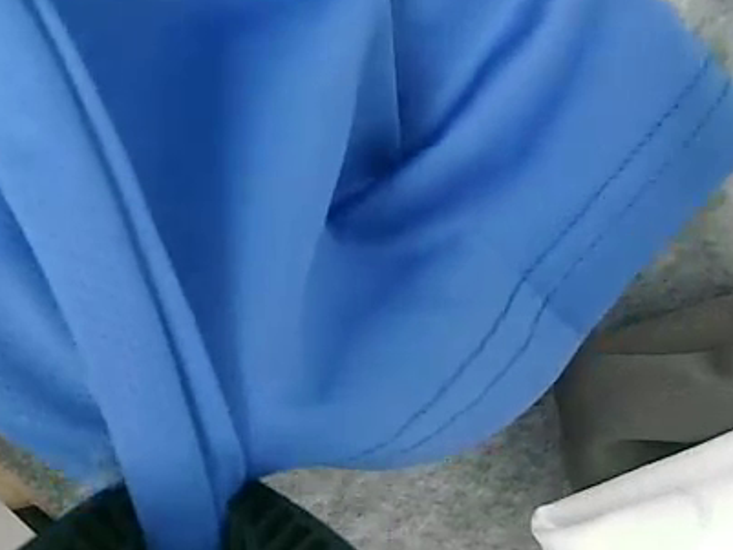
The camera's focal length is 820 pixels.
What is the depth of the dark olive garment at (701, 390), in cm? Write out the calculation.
Physical span ≈ 3.2 cm
Edge pixels: (671, 312), (719, 434)
Span in pixels = √((719 − 671)² + (434 − 312)²) = 131 px
Depth = focal length × physical span ÷ span in pixels = 820 × 3.2 ÷ 131 = 20.0 cm
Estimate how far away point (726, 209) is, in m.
0.203
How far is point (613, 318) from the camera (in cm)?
21.1
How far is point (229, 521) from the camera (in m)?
0.126
